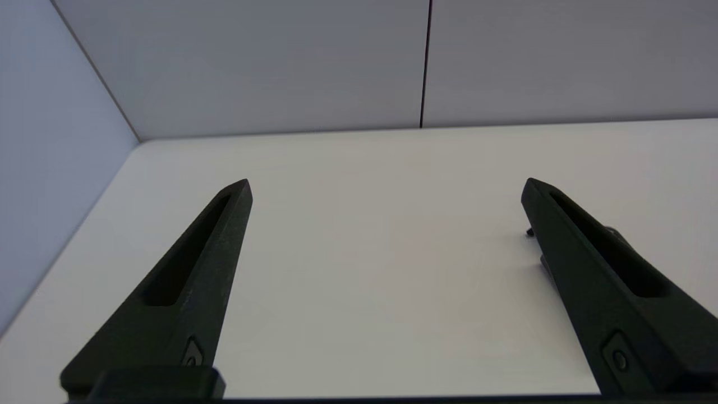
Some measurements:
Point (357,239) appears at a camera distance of 38.0 cm.
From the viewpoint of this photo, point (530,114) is 48.8 cm away.
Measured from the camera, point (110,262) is 37.5 cm away.
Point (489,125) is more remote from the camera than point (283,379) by 21.6 cm.
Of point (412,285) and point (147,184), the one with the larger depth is point (147,184).
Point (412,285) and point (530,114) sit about 30.7 cm from each other.
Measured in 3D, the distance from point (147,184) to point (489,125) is 46.1 cm.
